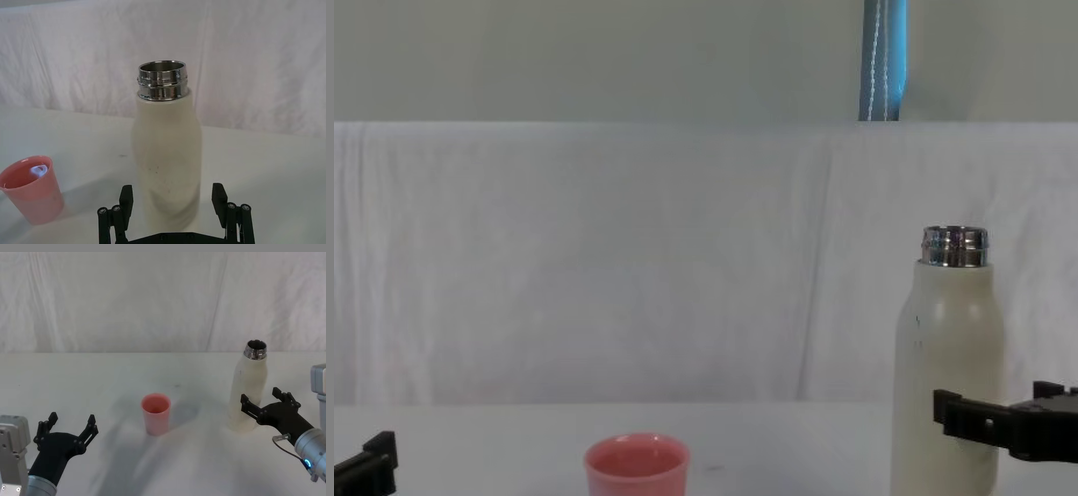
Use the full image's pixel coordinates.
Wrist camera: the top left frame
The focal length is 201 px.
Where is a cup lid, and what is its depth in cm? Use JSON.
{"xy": [31, 187], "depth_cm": 25.3}
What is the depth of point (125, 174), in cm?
37.5
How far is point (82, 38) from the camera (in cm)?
57.4
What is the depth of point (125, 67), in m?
0.576
